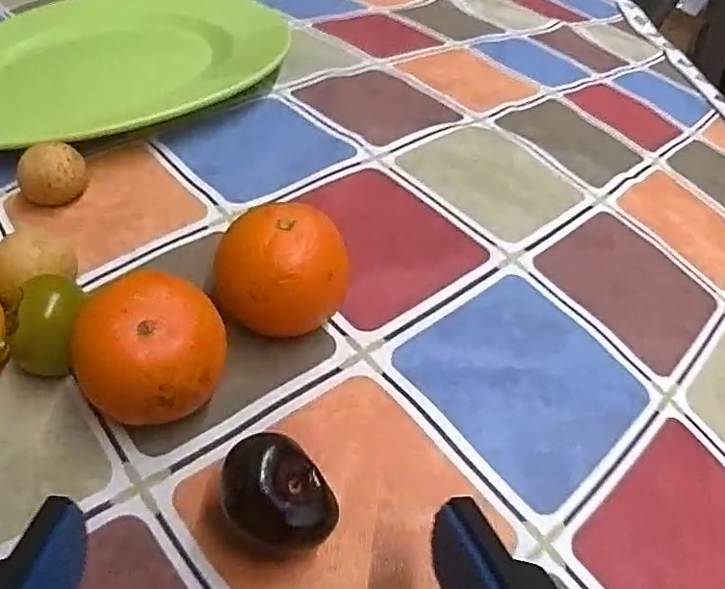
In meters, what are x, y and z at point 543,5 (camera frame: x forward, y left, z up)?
(0.499, -0.180, 0.272)

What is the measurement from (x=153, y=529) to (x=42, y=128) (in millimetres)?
190

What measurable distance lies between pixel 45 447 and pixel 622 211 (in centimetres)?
25.1

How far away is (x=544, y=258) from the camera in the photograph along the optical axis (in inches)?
8.82

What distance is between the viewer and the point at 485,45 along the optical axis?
385 millimetres

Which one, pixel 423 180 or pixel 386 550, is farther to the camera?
pixel 423 180

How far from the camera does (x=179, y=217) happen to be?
21.5 centimetres

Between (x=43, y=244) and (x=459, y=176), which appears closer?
(x=43, y=244)

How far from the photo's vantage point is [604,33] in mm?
466

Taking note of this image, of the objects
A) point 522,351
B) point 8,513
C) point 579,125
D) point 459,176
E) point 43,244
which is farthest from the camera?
point 579,125

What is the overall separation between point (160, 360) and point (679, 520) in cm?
15.4

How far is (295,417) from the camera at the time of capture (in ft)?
0.524

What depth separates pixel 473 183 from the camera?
0.831ft

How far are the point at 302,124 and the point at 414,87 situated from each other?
0.081 metres

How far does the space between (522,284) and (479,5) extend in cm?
34.7

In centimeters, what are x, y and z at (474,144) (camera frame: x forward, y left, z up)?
(27.7, -5.5, 7.2)

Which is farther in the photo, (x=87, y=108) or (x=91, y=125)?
(x=87, y=108)

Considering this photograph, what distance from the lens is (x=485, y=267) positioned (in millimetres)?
215

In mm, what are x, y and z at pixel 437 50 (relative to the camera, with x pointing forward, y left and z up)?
(364, -53, 158)

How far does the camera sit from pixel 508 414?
0.170 meters

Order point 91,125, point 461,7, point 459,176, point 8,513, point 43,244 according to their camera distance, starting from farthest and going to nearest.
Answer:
point 461,7
point 459,176
point 91,125
point 43,244
point 8,513

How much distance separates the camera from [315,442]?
155 mm

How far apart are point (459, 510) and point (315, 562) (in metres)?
0.044
